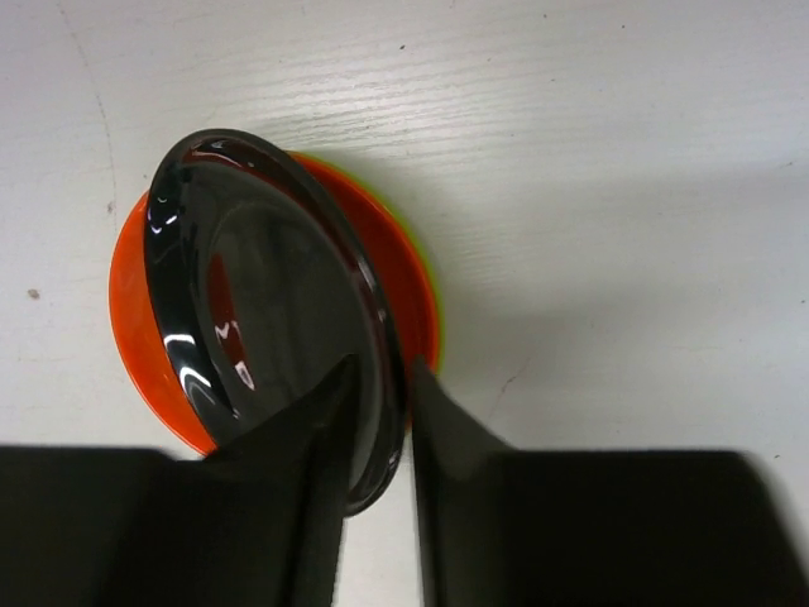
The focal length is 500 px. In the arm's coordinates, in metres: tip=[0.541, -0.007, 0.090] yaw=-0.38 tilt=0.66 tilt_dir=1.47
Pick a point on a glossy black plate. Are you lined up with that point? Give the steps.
Glossy black plate: pixel (266, 292)
Where the gripper would land, going straight down: (390, 356)
Offset right in the picture ≈ -0.049 m
Offset up in the picture ≈ 0.016 m
Picture right, in the arm's axes = (cos(yaw), sin(yaw)) = (cos(-0.38), sin(-0.38)) = (0.929, -0.371)
Picture up, in the arm's axes = (-sin(yaw), cos(yaw)) = (0.371, 0.929)
Move = offset right · picture right + offset up · picture up = -0.049 · (0.929, -0.371) + 0.016 · (0.371, 0.929) = (-0.040, 0.033) m
Target = tip + move = (0.541, -0.007) + (-0.040, 0.033) = (0.501, 0.026) m
Distance to move = √((-0.040)² + 0.033²) = 0.052 m
Lined up (within 0.02 m)? 0.052 ≥ 0.02, so no
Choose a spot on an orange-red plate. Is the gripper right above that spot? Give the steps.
Orange-red plate: pixel (139, 329)
Where the gripper would land, going straight down: (390, 356)
Offset right in the picture ≈ -0.131 m
Offset up in the picture ≈ -0.014 m (as if seen from straight overhead; perspective puts the point's pixel above the landing spot)
Picture right, in the arm's axes = (cos(yaw), sin(yaw)) = (cos(-0.38), sin(-0.38)) = (0.929, -0.371)
Picture up, in the arm's axes = (-sin(yaw), cos(yaw)) = (0.371, 0.929)
Move = offset right · picture right + offset up · picture up = -0.131 · (0.929, -0.371) + (-0.014) · (0.371, 0.929) = (-0.127, 0.036) m
Target = tip + move = (0.541, -0.007) + (-0.127, 0.036) = (0.414, 0.029) m
Distance to move = √((-0.127)² + 0.036²) = 0.132 m
Lined up (within 0.02 m)? 0.132 ≥ 0.02, so no
